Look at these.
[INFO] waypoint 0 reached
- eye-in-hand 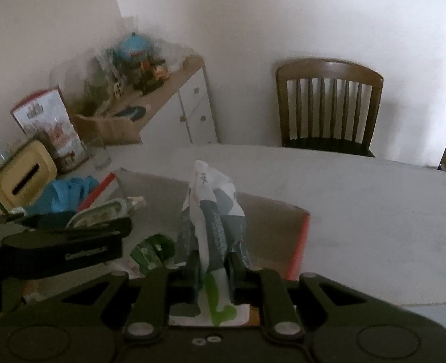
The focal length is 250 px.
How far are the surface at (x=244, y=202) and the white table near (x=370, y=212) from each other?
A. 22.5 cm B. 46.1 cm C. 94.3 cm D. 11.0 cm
A

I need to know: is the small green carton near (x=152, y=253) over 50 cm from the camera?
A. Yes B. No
B

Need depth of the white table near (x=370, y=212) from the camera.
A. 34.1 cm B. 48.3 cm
A

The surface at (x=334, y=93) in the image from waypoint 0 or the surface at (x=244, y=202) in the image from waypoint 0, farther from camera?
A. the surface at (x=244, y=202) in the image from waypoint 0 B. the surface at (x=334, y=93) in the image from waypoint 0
B

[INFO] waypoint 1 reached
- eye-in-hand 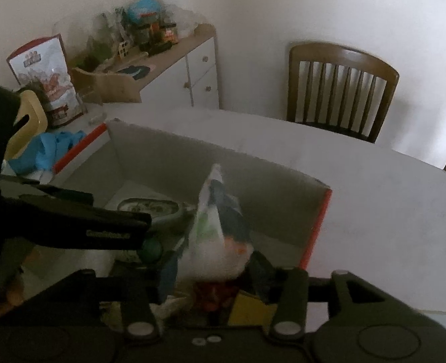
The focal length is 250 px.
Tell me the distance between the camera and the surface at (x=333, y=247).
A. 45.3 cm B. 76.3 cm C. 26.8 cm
C

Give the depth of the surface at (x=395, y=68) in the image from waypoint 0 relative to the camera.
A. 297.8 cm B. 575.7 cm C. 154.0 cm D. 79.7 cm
D

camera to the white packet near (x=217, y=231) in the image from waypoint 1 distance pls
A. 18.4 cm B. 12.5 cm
B

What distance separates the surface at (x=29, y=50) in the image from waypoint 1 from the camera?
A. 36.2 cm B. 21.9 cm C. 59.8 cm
A

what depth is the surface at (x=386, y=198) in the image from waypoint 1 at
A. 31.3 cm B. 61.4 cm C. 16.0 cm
A

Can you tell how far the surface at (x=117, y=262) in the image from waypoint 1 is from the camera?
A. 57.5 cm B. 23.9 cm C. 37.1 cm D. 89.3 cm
B

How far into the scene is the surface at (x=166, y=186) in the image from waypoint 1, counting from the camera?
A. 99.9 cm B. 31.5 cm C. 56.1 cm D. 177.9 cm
B

